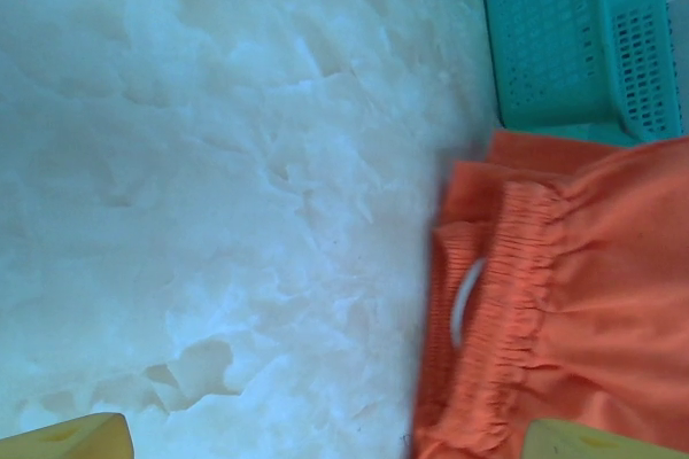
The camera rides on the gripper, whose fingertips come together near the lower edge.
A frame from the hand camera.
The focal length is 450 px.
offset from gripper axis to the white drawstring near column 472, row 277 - right by 9 cm and down by 6 cm
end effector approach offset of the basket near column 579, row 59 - 33 cm
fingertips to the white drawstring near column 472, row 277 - 22 cm
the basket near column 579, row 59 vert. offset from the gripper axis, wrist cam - up by 7 cm
